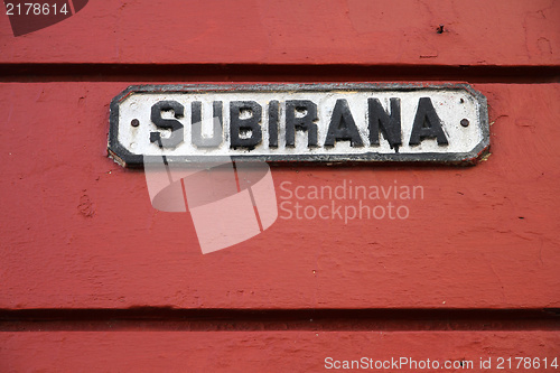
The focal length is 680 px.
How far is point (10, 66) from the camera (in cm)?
96.8
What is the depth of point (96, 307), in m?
0.89
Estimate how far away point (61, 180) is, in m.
0.93
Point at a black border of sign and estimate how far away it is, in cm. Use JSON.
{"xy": [309, 86], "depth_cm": 93.2}
